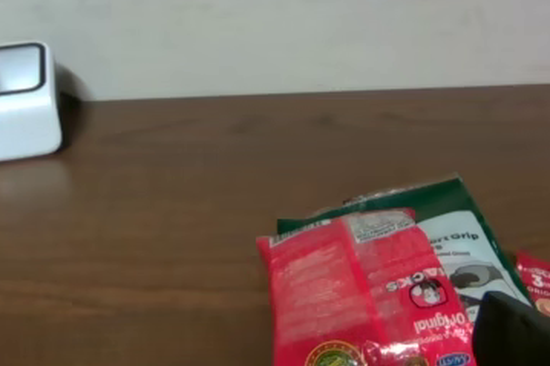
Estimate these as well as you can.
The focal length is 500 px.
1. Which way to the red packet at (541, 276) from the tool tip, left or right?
right
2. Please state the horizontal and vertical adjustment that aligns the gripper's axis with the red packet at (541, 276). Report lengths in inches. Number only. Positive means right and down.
[8.2, 5.0]
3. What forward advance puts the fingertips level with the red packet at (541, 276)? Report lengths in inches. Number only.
7.3
